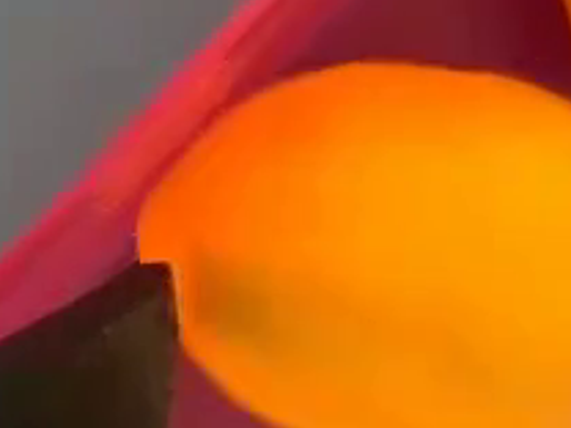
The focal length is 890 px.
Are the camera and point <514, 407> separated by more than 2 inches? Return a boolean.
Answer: True
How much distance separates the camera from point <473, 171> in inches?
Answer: 4.1 inches.
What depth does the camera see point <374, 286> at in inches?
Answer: 4.0 inches.
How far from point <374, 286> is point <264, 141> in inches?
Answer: 0.9 inches.
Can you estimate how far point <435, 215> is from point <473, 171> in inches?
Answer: 0.3 inches.
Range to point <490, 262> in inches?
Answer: 4.0 inches.
